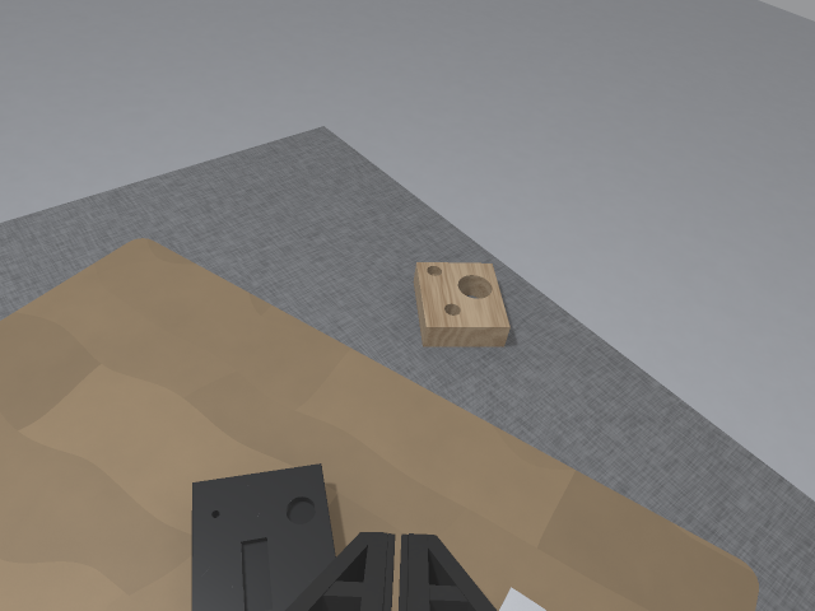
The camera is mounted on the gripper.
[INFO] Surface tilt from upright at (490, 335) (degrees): 0 degrees
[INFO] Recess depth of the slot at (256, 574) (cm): 0.4 centimeters
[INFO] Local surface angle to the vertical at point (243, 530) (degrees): 90 degrees
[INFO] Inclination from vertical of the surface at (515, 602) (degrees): 90 degrees
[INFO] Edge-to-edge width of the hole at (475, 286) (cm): 2.8 centimeters
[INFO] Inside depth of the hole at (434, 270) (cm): 0.9 centimeters
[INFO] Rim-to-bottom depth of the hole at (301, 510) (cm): 0.6 centimeters
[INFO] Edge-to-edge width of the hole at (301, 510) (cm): 1.7 centimeters
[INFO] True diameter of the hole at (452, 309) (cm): 1.3 centimeters
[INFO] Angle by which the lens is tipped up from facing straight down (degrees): 46 degrees
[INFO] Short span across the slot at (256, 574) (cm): 1.4 centimeters
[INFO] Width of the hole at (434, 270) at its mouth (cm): 1.3 centimeters
